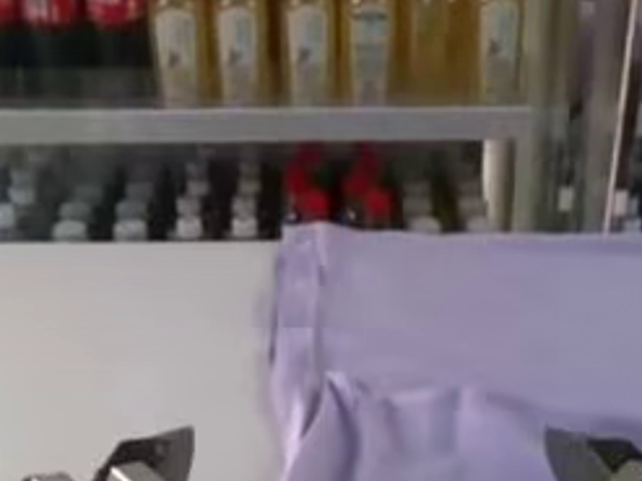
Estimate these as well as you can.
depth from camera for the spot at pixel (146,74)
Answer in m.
0.984
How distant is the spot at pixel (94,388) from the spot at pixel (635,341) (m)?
0.236
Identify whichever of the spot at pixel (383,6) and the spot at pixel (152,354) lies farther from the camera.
spot at pixel (383,6)
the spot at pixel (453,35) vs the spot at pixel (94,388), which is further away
spot at pixel (453,35)
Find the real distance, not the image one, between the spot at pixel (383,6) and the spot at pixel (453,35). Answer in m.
0.090
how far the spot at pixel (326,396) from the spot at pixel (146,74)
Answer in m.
0.718
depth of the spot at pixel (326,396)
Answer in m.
0.343
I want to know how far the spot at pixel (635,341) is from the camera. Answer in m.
0.383
